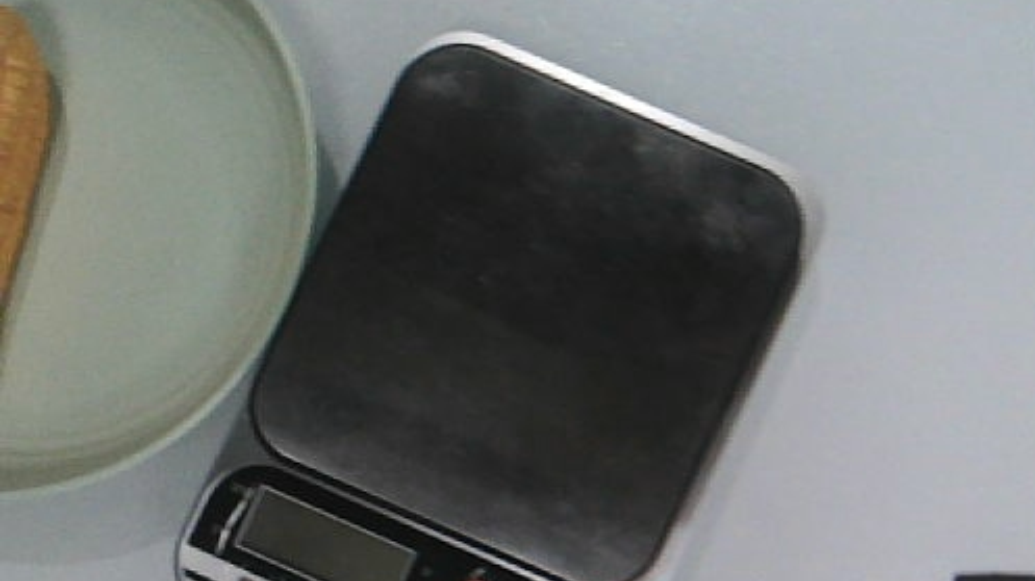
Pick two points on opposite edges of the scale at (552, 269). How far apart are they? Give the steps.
Physical size ≈ 13.7 cm
Edges: (295, 298), (700, 482)
Size in pixels = sqrt((700 - 295)^2 + (482 - 298)^2) = 445 px
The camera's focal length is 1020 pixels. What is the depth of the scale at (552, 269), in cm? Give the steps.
Distance from the camera = focal length * physical size / size in pixels = 1020 * 13.7 / 445 = 31.4 cm
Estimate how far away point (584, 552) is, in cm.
31.0
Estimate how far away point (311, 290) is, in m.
0.316
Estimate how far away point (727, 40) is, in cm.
35.9
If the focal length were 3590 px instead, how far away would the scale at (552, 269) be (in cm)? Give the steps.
Distance from the camera = focal length * physical size / size in pixels = 3590 * 13.7 / 445 = 110.5 cm
